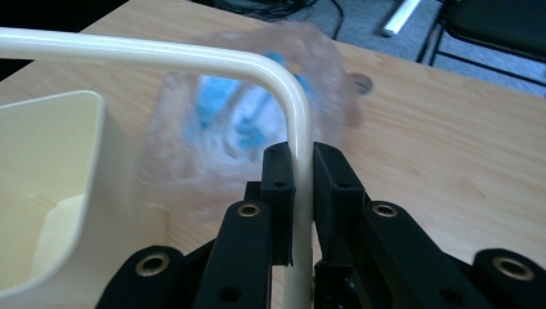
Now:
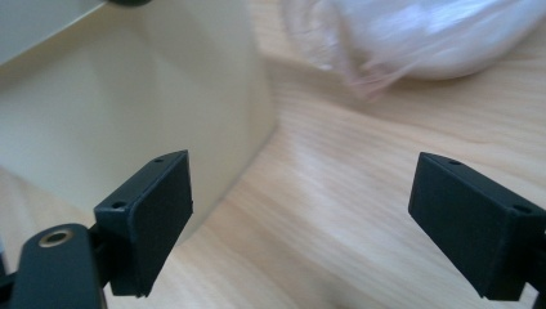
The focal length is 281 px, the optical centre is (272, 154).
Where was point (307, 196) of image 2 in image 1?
hidden
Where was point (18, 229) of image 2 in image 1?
out of view
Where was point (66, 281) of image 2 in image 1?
on the gripper
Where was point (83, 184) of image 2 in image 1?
out of view
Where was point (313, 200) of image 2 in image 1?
hidden
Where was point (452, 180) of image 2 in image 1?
on the gripper
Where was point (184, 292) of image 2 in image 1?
out of view
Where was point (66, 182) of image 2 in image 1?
out of view
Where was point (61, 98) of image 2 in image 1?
out of view
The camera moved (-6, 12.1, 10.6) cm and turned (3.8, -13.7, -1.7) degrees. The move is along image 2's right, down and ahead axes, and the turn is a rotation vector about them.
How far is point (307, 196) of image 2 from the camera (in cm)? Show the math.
Match in image 1: hidden, so can't triangulate
Estimated depth ≈ 17.7 cm
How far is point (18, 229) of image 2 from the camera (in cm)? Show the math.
Match in image 1: out of view, so can't triangulate
Estimated depth ≈ 23.2 cm
